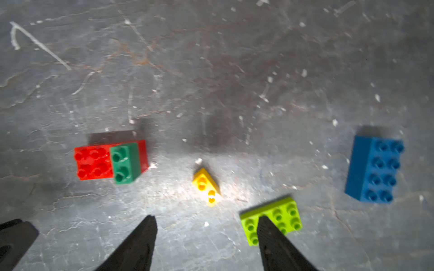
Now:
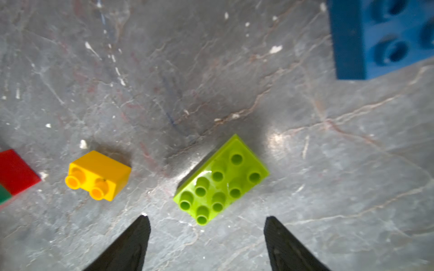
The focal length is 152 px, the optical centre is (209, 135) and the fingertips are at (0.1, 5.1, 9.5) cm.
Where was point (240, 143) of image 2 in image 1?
[295, 204]
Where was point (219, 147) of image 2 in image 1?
[278, 200]
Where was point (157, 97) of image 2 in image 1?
[260, 159]
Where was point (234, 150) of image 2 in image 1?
[292, 206]
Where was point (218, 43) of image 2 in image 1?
[302, 151]
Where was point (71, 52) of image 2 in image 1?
[230, 115]
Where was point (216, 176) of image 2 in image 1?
[277, 217]
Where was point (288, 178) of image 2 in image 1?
[305, 234]
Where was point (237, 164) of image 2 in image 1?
[292, 215]
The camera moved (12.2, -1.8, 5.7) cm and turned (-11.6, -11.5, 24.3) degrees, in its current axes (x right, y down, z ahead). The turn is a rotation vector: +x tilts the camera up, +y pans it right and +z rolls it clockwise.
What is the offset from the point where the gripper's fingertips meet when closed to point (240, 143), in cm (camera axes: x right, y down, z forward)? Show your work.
Match in image 1: (295, 204)
Lens distortion: small
Without the rotation = (295, 204) rotated by (11.6, 11.5, -24.3) degrees = (353, 127)
Shift in x = 353 − 240 = 113 px
Pixels from centre = 353 − 209 = 144 px
Depth = (focal length × move right − pixels from centre × move ahead) ÷ shift = (152 × 12.2 − 144 × 5.7) ÷ 113 = (1854.4 − 820.8) ÷ 113 = 1033.6 ÷ 113 = 9.1 cm
Right of the camera = (x − centre x) × depth ÷ focal length = (240 − 209) × 9.1 ÷ 152 = 1.9 cm
Down from the camera = (y − centre y) × depth ÷ focal length = (143 − 135) × 9.1 ÷ 152 = 0.5 cm
From the fingertips = (right, down, depth) − fingertips = (1.9, 0.5, 9.1) − (0.1, 5.1, 9.5) = (1.8, -4.6, -0.4) cm
Between the fingers? no
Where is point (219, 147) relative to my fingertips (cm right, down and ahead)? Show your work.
Match in image 1: (278, 200)
Lens distortion: small
Without the rotation = (278, 200) rotated by (11.6, 11.5, -24.3) degrees = (331, 130)
Shift in x = 331 − 219 = 112 px
Pixels from centre = 331 − 209 = 122 px
Depth = (focal length × move right − pixels from centre × move ahead) ÷ shift = (152 × 12.2 − 122 × 5.7) ÷ 112 = (1854.4 − 695.4) ÷ 112 = 1159 ÷ 112 = 10.3 cm
Right of the camera = (x − centre x) × depth ÷ focal length = (219 − 209) × 10.3 ÷ 152 = 0.7 cm
Down from the camera = (y − centre y) × depth ÷ focal length = (147 − 135) × 10.3 ÷ 152 = 0.8 cm
From the fingertips = (right, down, depth) − fingertips = (0.7, 0.8, 10.3) − (0.1, 5.1, 9.5) = (0.6, -4.3, 0.8) cm
Between the fingers? no
